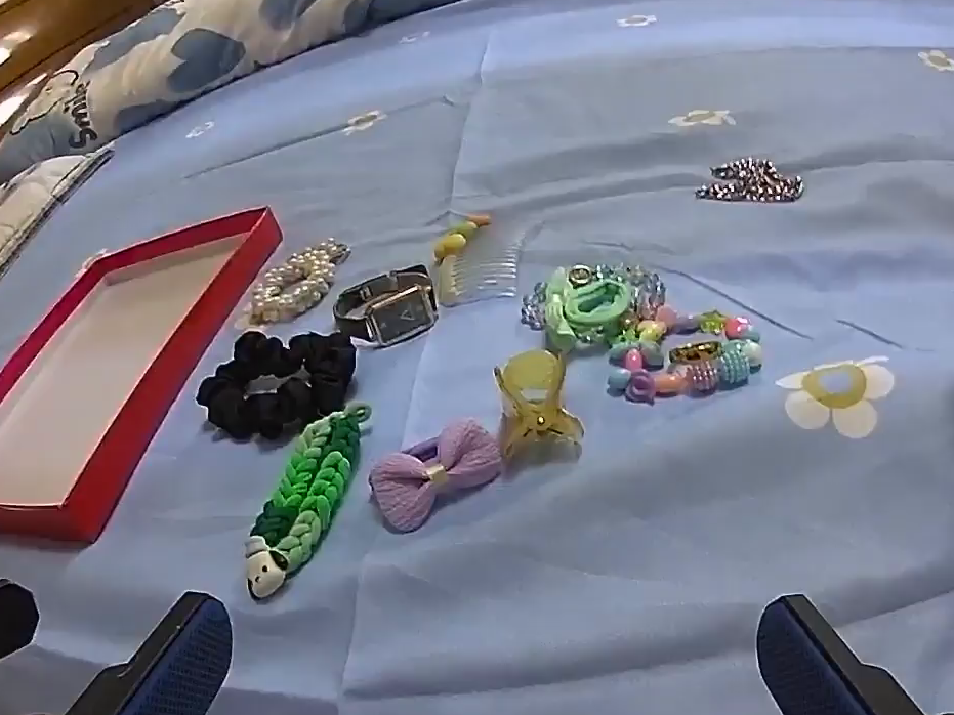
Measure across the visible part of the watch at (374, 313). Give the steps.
True size ~ 5.5 cm
Edges: (337, 327), (433, 292)
Size in the image = sqrt((433 - 337)**2 + (327 - 292)**2) = 102 px
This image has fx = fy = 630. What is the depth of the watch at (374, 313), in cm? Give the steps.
Distance from the camera = focal length * true size / size in the image = 630 * 5.5 / 102 = 34.0 cm
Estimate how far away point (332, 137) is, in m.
0.574
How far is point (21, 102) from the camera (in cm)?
101.9
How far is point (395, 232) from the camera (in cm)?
41.3
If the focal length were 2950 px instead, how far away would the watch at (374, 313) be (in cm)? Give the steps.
Distance from the camera = focal length * true size / size in the image = 2950 * 5.5 / 102 = 159.1 cm
